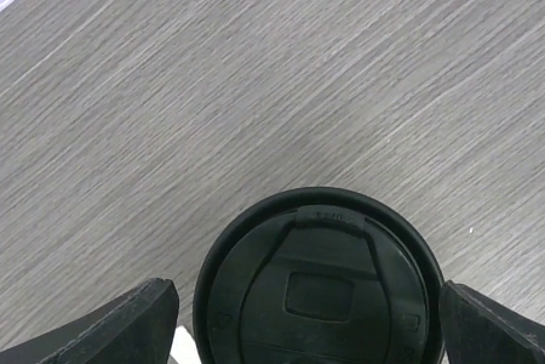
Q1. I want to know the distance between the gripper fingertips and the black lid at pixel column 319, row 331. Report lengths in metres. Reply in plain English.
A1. The black lid at pixel column 319, row 331 lies roughly 0.014 metres from the fingertips.

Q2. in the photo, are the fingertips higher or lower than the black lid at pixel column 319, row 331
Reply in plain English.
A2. The fingertips are higher in the photo.

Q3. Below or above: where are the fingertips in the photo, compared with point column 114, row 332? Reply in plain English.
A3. In the photo, the fingertips are above point column 114, row 332.

